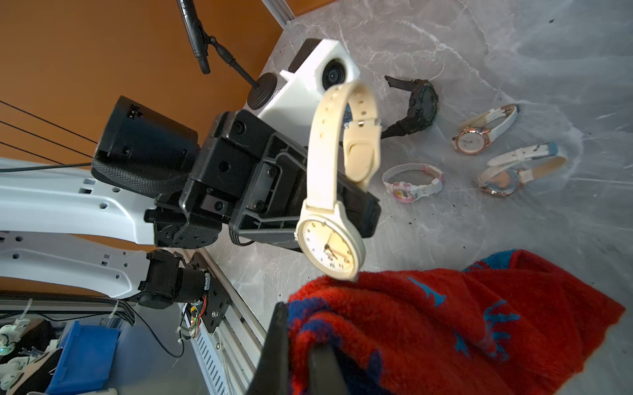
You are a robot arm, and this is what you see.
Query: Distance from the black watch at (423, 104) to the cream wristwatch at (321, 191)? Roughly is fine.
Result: 0.26m
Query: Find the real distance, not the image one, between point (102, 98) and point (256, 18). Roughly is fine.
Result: 0.49m
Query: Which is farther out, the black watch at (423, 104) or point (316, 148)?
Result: the black watch at (423, 104)
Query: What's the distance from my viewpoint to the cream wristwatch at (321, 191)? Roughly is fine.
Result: 0.09m
